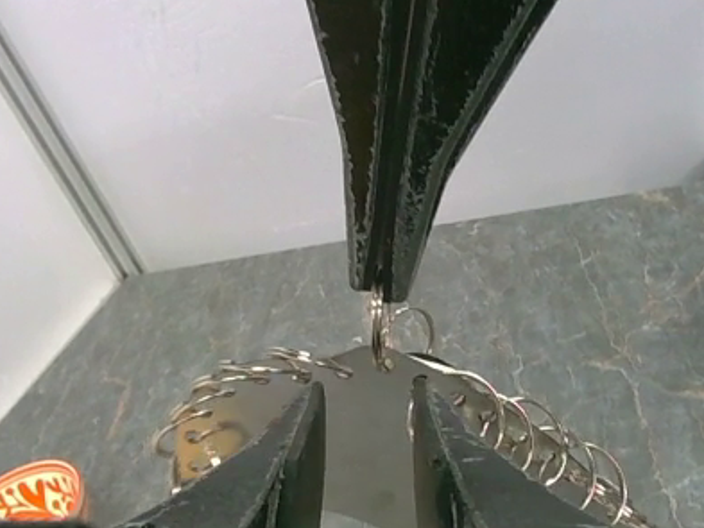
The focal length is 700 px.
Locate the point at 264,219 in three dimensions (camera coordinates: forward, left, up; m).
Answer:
(0.868, 0.107, 0.053)

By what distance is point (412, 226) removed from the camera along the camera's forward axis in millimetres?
135

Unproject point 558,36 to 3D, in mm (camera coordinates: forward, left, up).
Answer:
(666, -194, 213)

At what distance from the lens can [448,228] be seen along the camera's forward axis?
2.422 feet

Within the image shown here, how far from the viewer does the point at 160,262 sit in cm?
95.2

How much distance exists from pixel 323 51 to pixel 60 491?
1.645 feet

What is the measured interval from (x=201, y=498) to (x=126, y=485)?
1.721 ft

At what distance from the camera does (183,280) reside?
855 millimetres

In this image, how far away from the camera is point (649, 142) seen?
0.699m

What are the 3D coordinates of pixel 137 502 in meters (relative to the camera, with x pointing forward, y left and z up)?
(0.540, 0.168, -0.186)

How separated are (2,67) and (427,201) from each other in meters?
0.827

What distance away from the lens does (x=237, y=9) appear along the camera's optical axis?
0.733m

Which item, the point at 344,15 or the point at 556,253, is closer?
the point at 344,15

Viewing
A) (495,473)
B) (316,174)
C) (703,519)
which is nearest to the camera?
(495,473)

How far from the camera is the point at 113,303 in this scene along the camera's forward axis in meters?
0.867

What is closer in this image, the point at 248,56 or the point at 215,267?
the point at 248,56

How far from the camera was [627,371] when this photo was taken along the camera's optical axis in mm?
479

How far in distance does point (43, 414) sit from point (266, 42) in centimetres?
44.0

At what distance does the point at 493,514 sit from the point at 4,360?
80.3 cm

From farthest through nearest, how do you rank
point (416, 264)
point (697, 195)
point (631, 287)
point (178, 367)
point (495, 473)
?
point (178, 367), point (697, 195), point (631, 287), point (416, 264), point (495, 473)

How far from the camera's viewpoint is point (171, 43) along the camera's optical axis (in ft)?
2.533

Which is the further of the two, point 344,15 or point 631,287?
point 631,287
